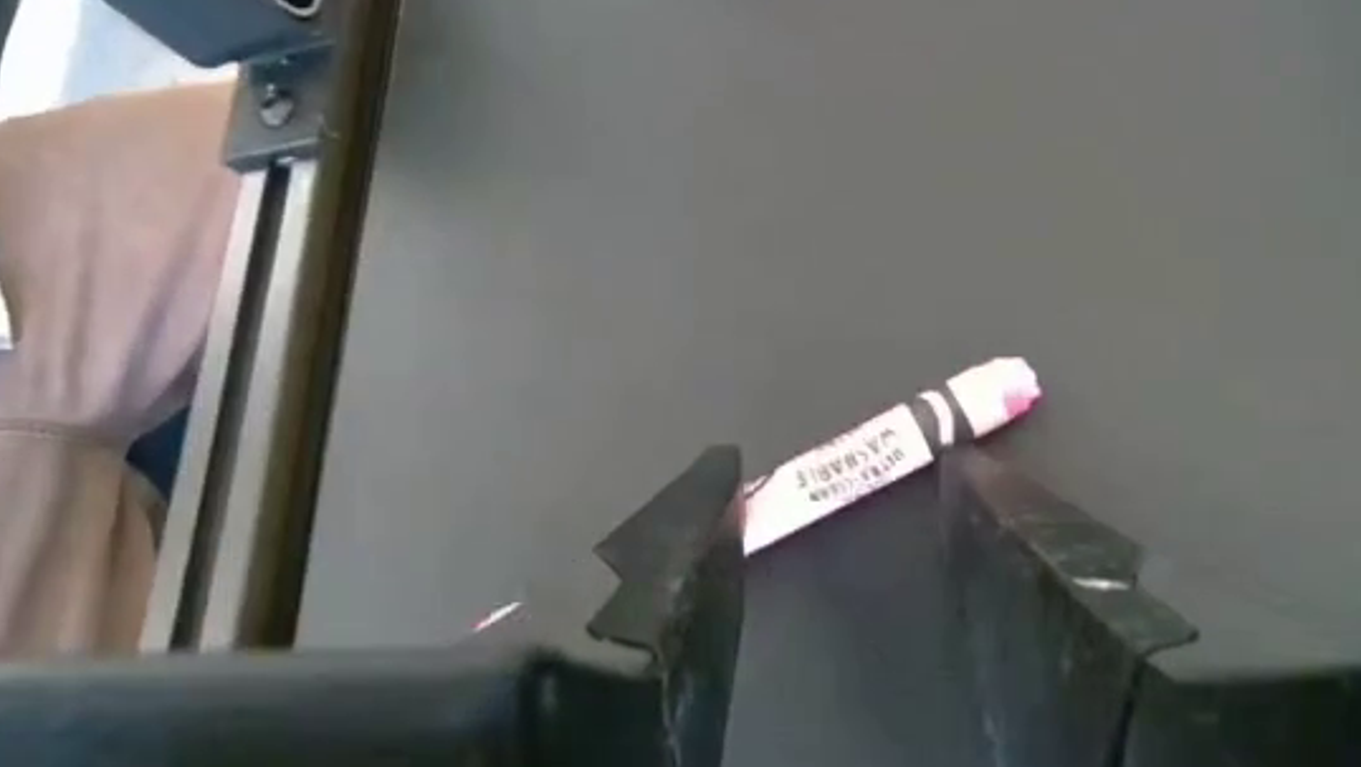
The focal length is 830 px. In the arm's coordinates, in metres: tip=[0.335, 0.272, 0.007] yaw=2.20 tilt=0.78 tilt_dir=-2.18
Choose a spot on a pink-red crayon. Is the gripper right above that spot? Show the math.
Pink-red crayon: at (881, 464)
Going straight down, the gripper lands at: (861, 496)
Offset right in the picture ≈ 0.003 m
Offset up in the picture ≈ 0.004 m
Picture right, in the arm's axes = (cos(yaw), sin(yaw)) = (cos(2.20), sin(2.20)) = (-0.589, 0.808)
Picture up, in the arm's axes = (-sin(yaw), cos(yaw)) = (-0.808, -0.589)
Move = offset right × picture right + offset up × picture up = 0.003 × (-0.589, 0.808) + 0.004 × (-0.808, -0.589) = (-0.005, 0.000) m
New position = tip + move = (0.335, 0.272) + (-0.005, 0.000) = (0.330, 0.272) m
Length of the move = √((-0.005)² + 0.000²) = 0.005 m
Lined up (within 0.02 m)? 0.005 < 0.02, so yes
